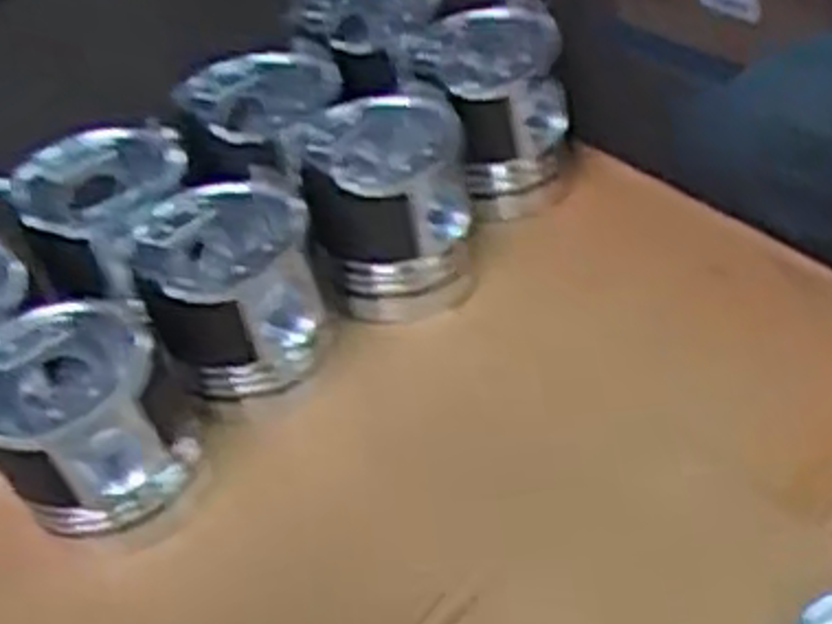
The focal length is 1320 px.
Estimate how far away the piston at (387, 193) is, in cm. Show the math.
Edge pixels: (387, 94), (387, 321)
Actual size ≈ 13.9 cm
Apparent size = 321 − 94 = 227 px
Distance from the camera = focal length × actual size / apparent size = 1320 × 13.9 / 227 = 80.8 cm
